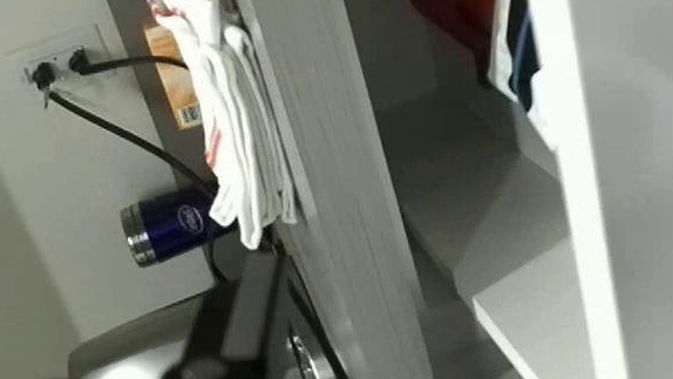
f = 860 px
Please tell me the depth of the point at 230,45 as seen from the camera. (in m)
0.474m

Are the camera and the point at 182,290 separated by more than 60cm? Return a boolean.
true

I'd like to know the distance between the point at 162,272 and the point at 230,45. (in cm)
71.1cm

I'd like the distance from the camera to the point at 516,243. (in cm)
52.4cm

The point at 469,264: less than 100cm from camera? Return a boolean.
true

